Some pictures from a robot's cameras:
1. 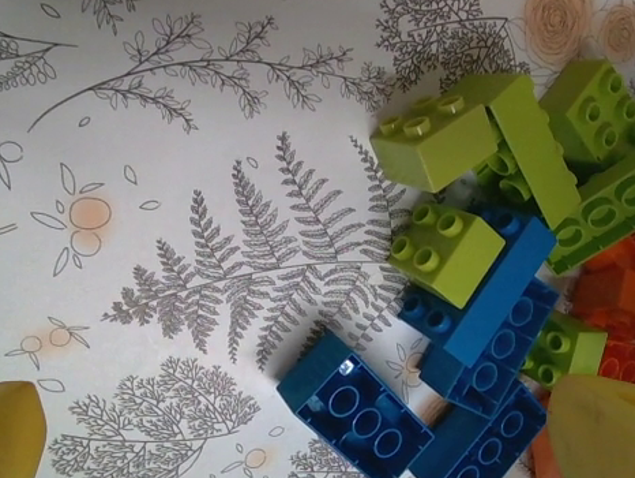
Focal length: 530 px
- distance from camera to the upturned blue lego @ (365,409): 8.4 inches.
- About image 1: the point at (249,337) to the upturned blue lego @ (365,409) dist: 2.1 inches.
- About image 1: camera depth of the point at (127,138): 6.7 inches.
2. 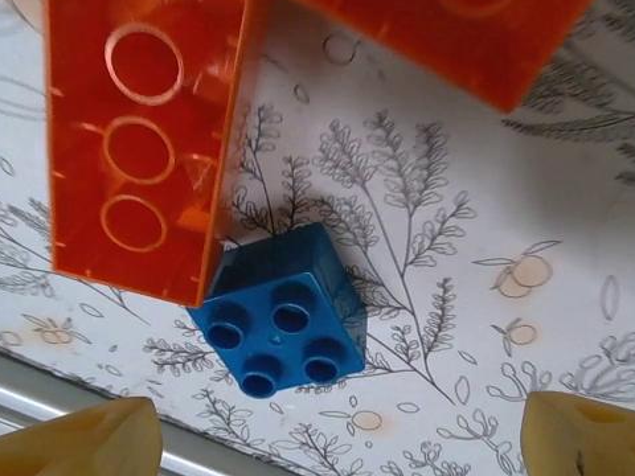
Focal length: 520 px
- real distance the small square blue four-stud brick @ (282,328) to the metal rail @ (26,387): 4.0 inches.
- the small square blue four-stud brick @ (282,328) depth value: 4.4 inches.
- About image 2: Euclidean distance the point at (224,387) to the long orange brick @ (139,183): 3.2 inches.
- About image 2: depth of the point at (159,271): 4.3 inches.
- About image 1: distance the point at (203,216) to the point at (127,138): 1.5 inches.
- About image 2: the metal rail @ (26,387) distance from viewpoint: 6.4 inches.
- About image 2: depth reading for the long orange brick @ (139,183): 3.9 inches.
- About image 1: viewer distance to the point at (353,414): 8.3 inches.
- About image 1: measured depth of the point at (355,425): 8.6 inches.
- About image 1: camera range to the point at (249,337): 8.2 inches.
